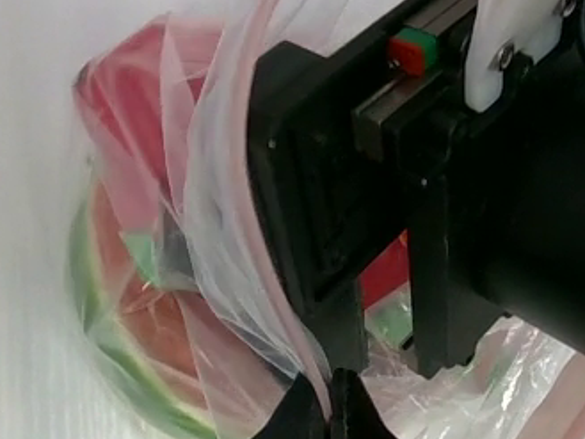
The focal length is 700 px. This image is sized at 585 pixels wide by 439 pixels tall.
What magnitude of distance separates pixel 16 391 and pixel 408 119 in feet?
0.684

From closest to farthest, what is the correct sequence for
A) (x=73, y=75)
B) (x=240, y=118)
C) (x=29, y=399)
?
1. (x=240, y=118)
2. (x=29, y=399)
3. (x=73, y=75)

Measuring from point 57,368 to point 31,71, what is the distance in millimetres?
117

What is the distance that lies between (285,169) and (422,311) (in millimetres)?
50

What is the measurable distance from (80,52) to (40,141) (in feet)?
0.131

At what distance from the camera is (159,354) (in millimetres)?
262

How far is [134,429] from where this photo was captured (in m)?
0.275

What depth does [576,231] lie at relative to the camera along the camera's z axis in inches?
5.14

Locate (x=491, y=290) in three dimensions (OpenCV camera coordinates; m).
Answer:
(0.043, 0.016, 0.149)

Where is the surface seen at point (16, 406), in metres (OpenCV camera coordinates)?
(-0.106, 0.072, 0.265)

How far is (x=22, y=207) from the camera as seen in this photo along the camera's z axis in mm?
276

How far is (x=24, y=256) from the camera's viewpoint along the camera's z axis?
0.896 feet

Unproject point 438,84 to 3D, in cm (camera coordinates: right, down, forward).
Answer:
(2.6, -2.4, 12.7)

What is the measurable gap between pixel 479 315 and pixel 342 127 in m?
0.061

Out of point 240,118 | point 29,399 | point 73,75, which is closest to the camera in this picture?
point 240,118

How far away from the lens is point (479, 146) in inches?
5.01

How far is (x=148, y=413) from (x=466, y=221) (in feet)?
0.600

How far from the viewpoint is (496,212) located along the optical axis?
0.464ft

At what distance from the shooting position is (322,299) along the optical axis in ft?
0.466

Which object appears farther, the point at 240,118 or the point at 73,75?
the point at 73,75

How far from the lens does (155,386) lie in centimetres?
26.5
